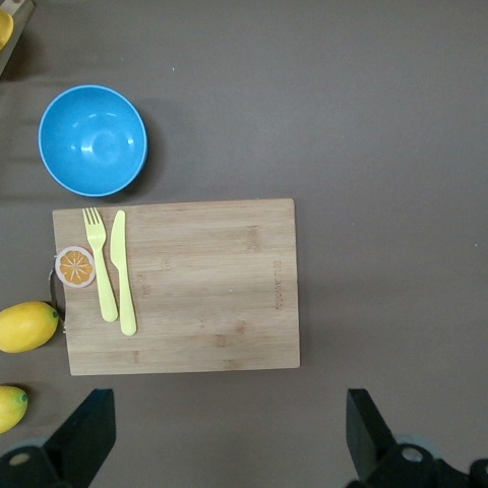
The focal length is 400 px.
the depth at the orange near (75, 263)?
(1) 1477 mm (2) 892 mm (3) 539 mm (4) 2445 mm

3

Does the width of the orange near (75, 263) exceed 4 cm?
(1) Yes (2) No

1

